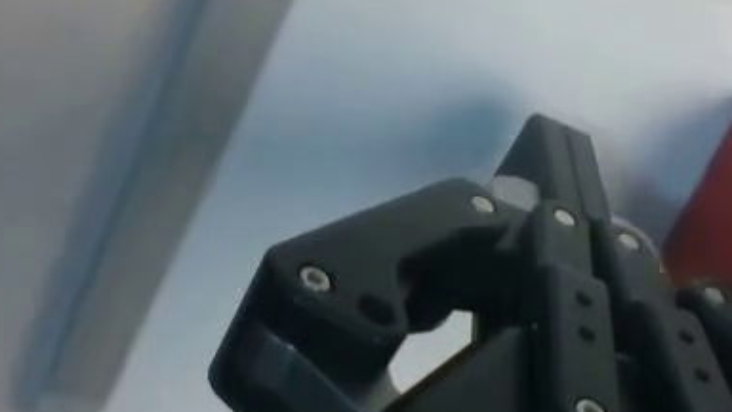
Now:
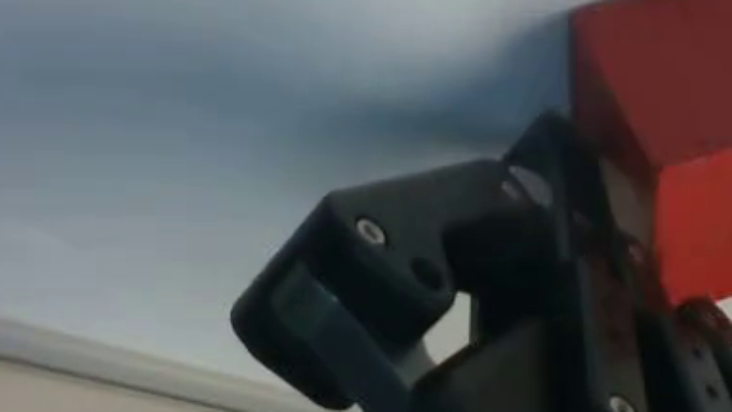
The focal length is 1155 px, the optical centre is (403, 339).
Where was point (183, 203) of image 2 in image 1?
out of view
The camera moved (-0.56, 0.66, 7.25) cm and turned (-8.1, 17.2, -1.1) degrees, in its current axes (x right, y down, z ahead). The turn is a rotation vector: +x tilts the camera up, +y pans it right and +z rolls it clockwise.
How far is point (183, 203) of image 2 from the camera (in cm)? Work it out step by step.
Match in image 1: out of view, so can't triangulate
Depth by eye ≈ 26.4 cm
